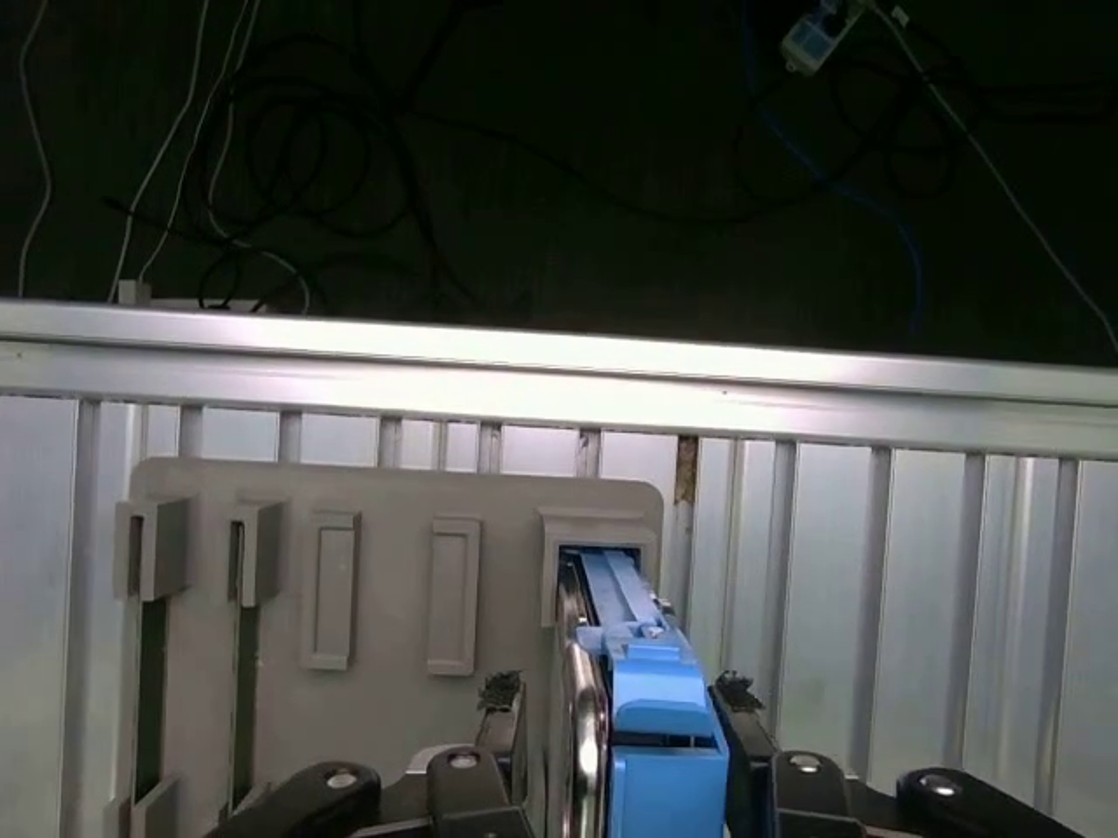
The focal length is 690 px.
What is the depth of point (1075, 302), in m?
1.13
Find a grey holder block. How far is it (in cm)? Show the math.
Location: (456, 536)
Edge pixels: (449, 674), (457, 517)
Size in the image = sqrt((457 - 449)^2 + (674 - 517)^2) = 157 px
Physical size: about 5.9 cm
Distance = focal length * physical size / size in the image = 690 * 5.9 / 157 = 25.9 cm
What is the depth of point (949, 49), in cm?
109.8
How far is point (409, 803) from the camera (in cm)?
9.8
